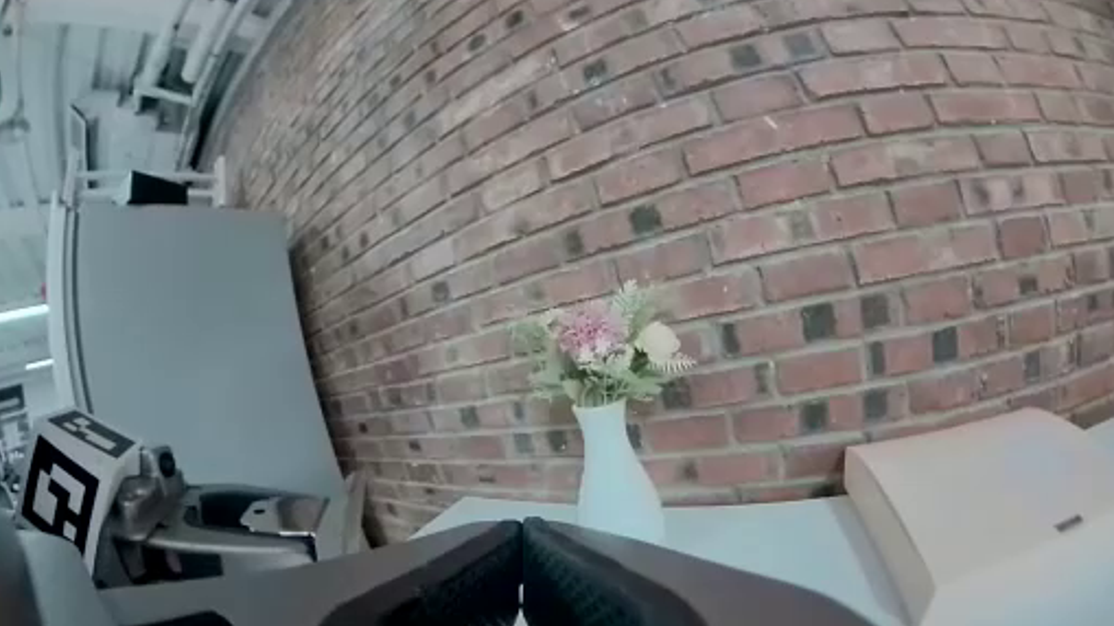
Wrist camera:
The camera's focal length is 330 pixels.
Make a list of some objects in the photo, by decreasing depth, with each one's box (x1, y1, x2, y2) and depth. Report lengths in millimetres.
1. white vase: [573, 401, 665, 543]; 350 mm
2. flower bouquet: [514, 280, 694, 407]; 306 mm

